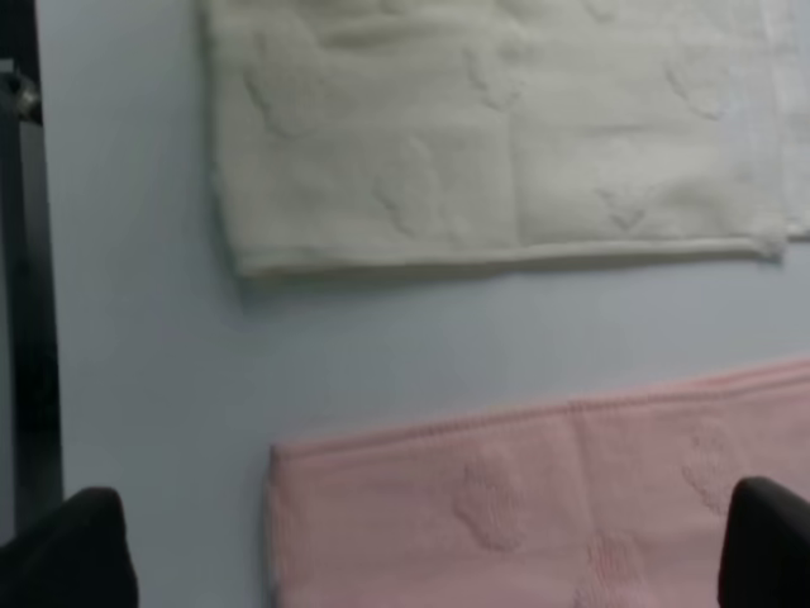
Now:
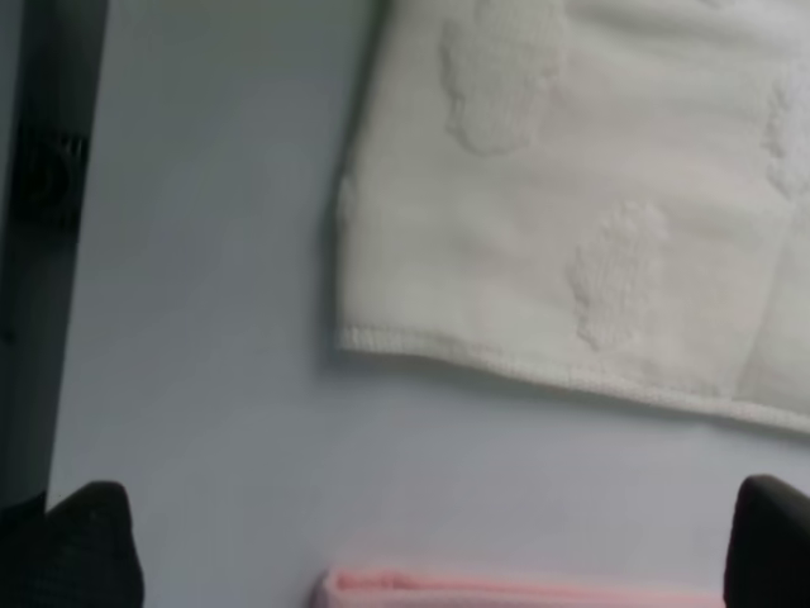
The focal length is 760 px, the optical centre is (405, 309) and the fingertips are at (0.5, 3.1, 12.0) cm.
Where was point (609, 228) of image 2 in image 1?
[393, 159]
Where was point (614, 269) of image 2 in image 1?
[405, 183]
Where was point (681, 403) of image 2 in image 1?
[487, 256]
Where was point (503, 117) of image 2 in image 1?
[300, 111]
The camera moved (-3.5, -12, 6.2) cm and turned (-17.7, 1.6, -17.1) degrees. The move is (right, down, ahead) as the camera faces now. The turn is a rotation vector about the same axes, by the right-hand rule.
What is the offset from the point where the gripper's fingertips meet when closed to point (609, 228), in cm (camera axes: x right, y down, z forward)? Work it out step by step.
In image 1: (393, 159)
Lens distortion: small
With the camera's turn undone = (393, 159) rotated by (17.7, -1.6, 17.1) degrees = (457, -106)
Parallax in y = -106 - 228 = -334 px
Pixels from centre = -106 - 309 = -415 px
Depth = (focal length × move down - pixels from centre × move ahead) / parallax = (760 × (-12) - (-415) × 6.2) / (-334) = (-9120 - (-2573)) / (-334) = -6547 / (-334) = 19.6 cm
Right of the camera = (x - centre x) × depth / focal length = (609 - 405) × 19.6 / 760 = 5.3 cm
Down from the camera = (y - centre y) × depth / focal length = (228 - 309) × 19.6 / 760 = -2.1 cm
From the fingertips = (right, down, depth) - fingertips = (5.3, -2.1, 19.6) - (0.5, 3.1, 12.0) = (4.8, -5.2, 7.6) cm
Between the fingers? no
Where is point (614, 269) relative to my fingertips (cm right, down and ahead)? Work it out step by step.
In image 1: (405, 183)
Lens distortion: small
With the camera's turn undone = (405, 183) rotated by (17.7, -1.6, 17.1) degrees = (461, -73)
Parallax in y = -73 - 269 = -342 px
Pixels from centre = -73 - 309 = -382 px
Depth = (focal length × move down - pixels from centre × move ahead) / parallax = (760 × (-12) - (-382) × 6.2) / (-342) = (-9120 - (-2368.4)) / (-342) = -6751.6 / (-342) = 19.7 cm
Right of the camera = (x - centre x) × depth / focal length = (614 - 405) × 19.7 / 760 = 5.4 cm
Down from the camera = (y - centre y) × depth / focal length = (269 - 309) × 19.7 / 760 = -1.0 cm
From the fingertips = (right, down, depth) - fingertips = (5.4, -1.0, 19.7) - (0.5, 3.1, 12.0) = (4.9, -4.1, 7.7) cm
Between the fingers? no
